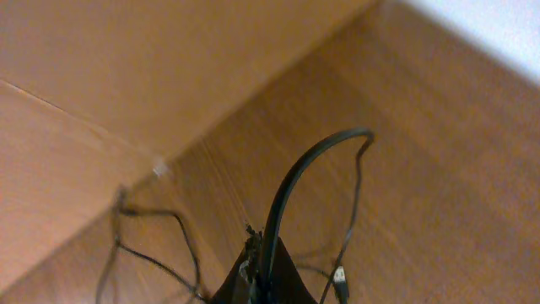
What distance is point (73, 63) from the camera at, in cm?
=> The camera is 22.6 centimetres from point (73, 63).
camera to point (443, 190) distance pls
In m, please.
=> It's about 0.308 metres away.
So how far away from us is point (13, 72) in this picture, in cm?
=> It's about 20.6 centimetres away.
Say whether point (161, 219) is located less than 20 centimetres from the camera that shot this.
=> No
